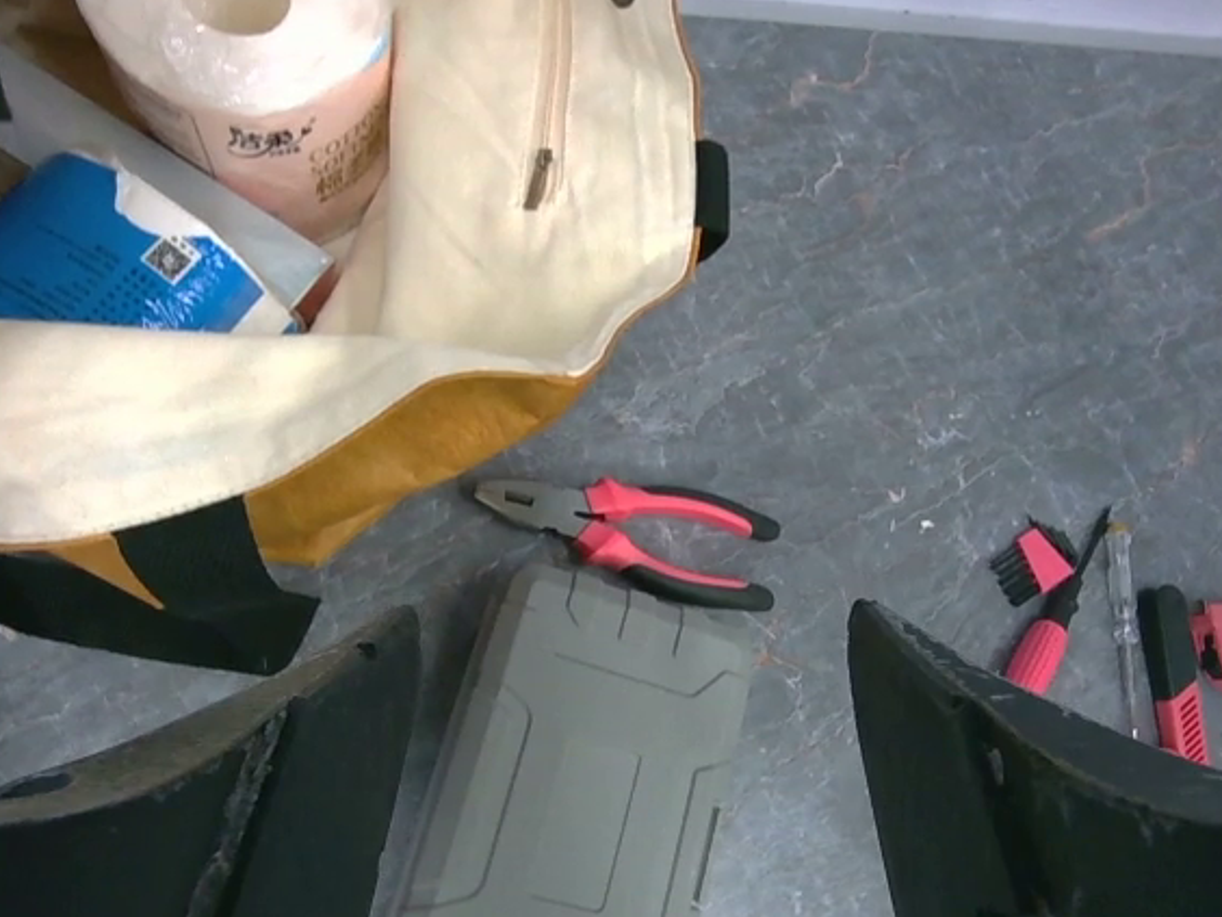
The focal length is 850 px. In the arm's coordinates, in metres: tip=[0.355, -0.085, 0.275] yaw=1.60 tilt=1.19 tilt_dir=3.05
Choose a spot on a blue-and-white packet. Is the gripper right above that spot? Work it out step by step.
Blue-and-white packet: at (100, 254)
Where the gripper would land: (486, 719)
Gap right in the picture ≈ -0.147 m
Gap up in the picture ≈ 0.145 m
Picture right, in the arm's axes = (cos(yaw), sin(yaw)) = (cos(1.60), sin(1.60)) = (-0.029, 1.000)
Picture up, in the arm's axes = (-sin(yaw), cos(yaw)) = (-1.000, -0.029)
Move = gap right × picture right + gap up × picture up = -0.147 × (-0.029, 1.000) + 0.145 × (-1.000, -0.029) = (-0.141, -0.151) m
New position = tip + move = (0.355, -0.085) + (-0.141, -0.151) = (0.214, -0.236) m
Distance to move = √((-0.141)² + (-0.151)²) = 0.207 m
Lined up (within 0.02 m)? 0.207 ≥ 0.02, so no
